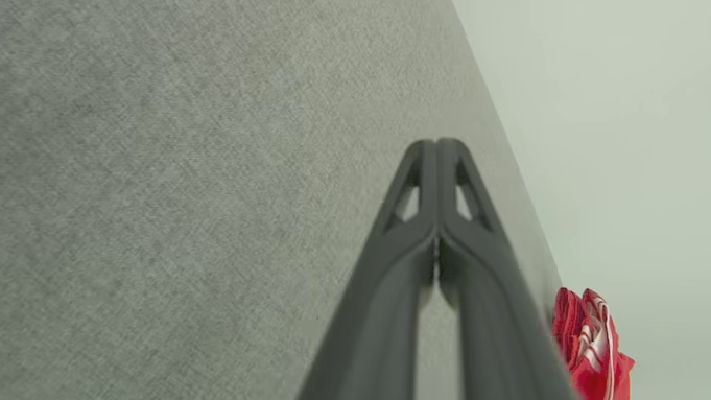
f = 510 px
Input: is the surface at (5,342) behind the surface at (269,274) depth-wise
Yes or no?
Output: No.
Input: is the surface at (101,348) behind the surface at (652,315) depth-wise
Yes or no?
Output: No.
Input: is the surface at (27,182) behind the surface at (694,44) depth-wise
Yes or no?
Output: No.
Input: If you stretched a string from the surface at (652,315) straight to the surface at (101,348), how long would it be? Don't use digits.
Output: Forty-one inches.
Input: Length of the straight line joining the surface at (694,44) and the surface at (650,316)? Don't use digits.
Output: Twenty-three inches.
Input: Estimate the camera's range to the surface at (650,316). Don't use digits.
Output: Thirty-seven inches.
